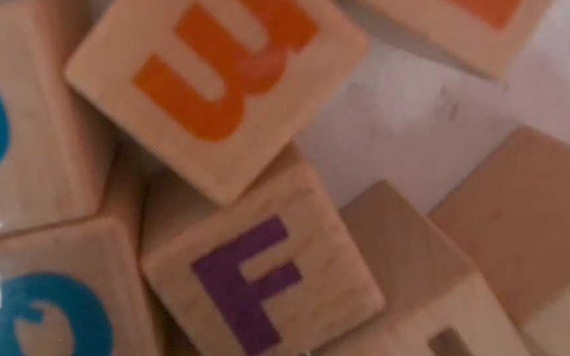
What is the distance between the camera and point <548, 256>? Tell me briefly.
It's roughly 8.7 cm from the lens.
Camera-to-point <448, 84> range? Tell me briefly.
The depth is 9.8 cm.
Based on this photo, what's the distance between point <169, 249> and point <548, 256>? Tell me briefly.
Just about 6.4 cm.
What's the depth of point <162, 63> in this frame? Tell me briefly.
It's about 5.4 cm away.
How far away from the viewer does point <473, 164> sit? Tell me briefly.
I'd estimate 10.7 cm.
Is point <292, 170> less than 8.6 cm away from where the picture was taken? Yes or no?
Yes
